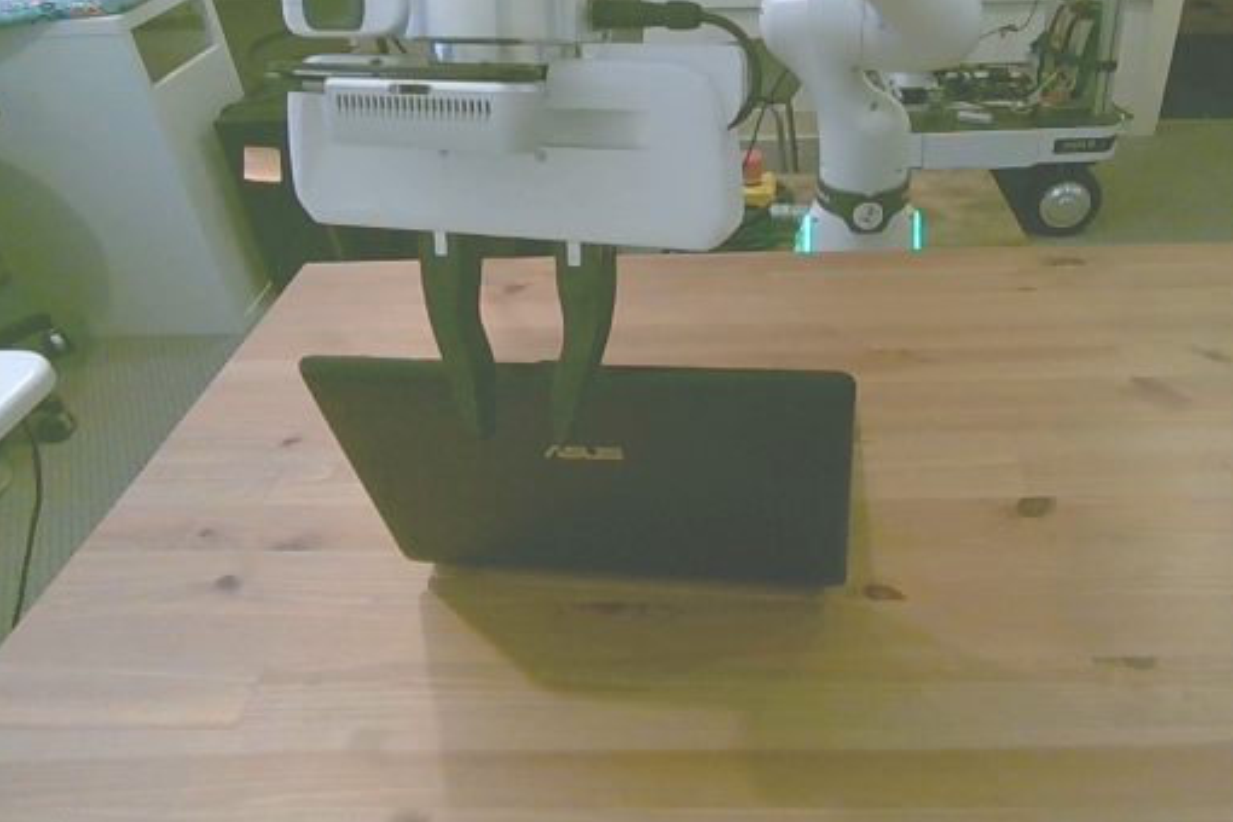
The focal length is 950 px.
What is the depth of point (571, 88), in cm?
36.8
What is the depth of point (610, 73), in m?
0.36
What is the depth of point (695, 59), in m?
0.35
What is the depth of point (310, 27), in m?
0.38
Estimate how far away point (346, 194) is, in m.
0.41
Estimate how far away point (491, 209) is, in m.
0.39
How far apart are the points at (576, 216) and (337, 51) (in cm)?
11.7
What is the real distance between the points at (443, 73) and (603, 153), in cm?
6.9
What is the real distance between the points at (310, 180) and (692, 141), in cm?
17.5
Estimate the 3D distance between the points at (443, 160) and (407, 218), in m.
0.03
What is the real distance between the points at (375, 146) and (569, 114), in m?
0.09
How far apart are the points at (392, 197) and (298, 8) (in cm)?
8.1
